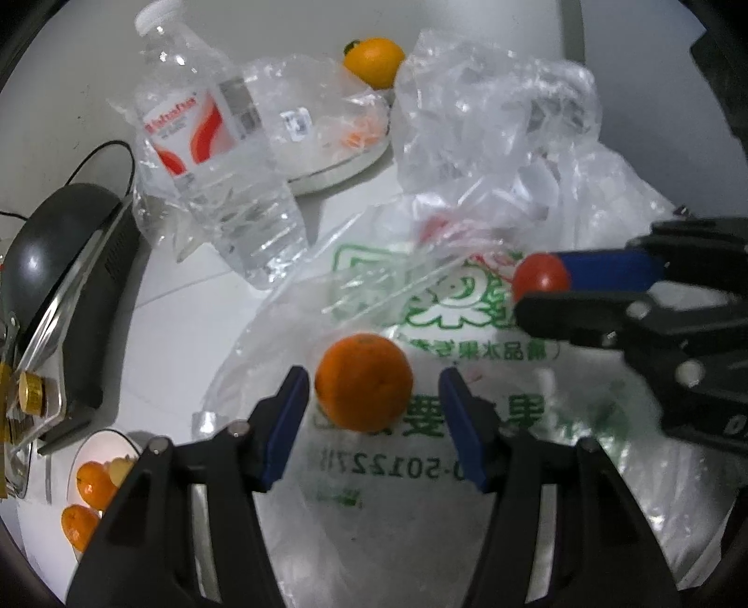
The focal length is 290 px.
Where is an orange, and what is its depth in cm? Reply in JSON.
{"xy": [363, 381], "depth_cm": 10.9}
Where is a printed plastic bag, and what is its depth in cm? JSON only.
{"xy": [421, 468], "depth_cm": 11.6}
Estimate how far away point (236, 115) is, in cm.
12.0
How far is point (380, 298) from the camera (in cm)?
15.4
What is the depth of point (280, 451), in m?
0.078
